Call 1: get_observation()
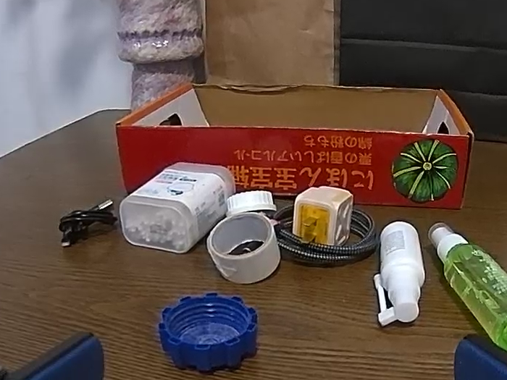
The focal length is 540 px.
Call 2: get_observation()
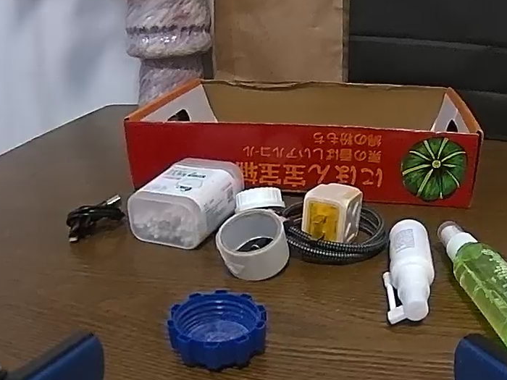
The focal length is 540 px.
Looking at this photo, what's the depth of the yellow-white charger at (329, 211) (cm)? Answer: 39.1 cm
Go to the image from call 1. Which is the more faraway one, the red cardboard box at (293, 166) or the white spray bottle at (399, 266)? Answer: the red cardboard box
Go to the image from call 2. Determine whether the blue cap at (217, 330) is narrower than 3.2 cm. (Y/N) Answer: N
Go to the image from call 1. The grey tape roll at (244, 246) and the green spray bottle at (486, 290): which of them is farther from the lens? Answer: the grey tape roll
